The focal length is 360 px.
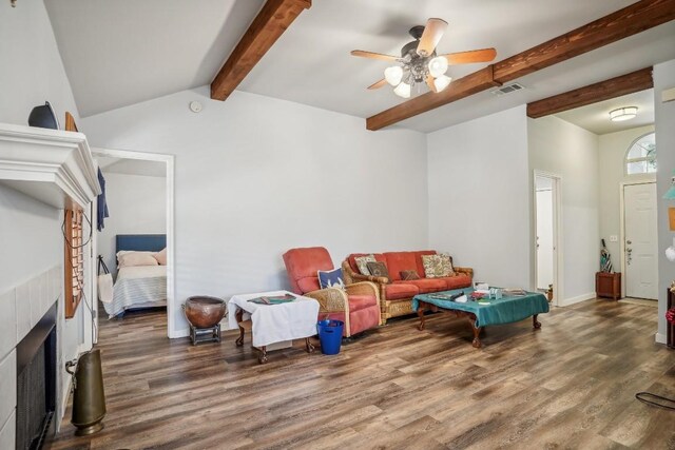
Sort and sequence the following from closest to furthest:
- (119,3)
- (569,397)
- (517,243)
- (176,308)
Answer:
(119,3), (569,397), (176,308), (517,243)

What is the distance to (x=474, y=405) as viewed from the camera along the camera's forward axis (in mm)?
2525

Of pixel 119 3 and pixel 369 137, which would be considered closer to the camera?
pixel 119 3

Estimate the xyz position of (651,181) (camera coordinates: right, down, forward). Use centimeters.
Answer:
(525, -72, 604)

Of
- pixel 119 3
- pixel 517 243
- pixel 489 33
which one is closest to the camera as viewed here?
pixel 119 3

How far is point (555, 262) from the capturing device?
225 inches

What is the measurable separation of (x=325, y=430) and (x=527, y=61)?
375 cm

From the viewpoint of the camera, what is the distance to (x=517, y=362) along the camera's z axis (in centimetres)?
334

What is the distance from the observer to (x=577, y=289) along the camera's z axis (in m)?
6.02

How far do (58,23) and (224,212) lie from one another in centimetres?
250

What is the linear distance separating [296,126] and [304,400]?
11.8ft

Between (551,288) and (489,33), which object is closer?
(489,33)

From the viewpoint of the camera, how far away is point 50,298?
6.17 feet

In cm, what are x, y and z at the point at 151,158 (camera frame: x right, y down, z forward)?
(-208, -74, 404)

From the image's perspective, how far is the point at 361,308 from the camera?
3.97 metres

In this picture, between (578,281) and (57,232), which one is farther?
(578,281)

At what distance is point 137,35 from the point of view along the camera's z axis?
2621mm

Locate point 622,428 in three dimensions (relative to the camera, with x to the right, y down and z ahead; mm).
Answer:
(1760, 1256, 2229)

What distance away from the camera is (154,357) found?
3.52 meters

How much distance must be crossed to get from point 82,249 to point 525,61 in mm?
4794

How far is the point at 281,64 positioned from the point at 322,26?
881mm

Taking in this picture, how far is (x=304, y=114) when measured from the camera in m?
5.11

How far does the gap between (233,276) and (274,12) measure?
9.83ft
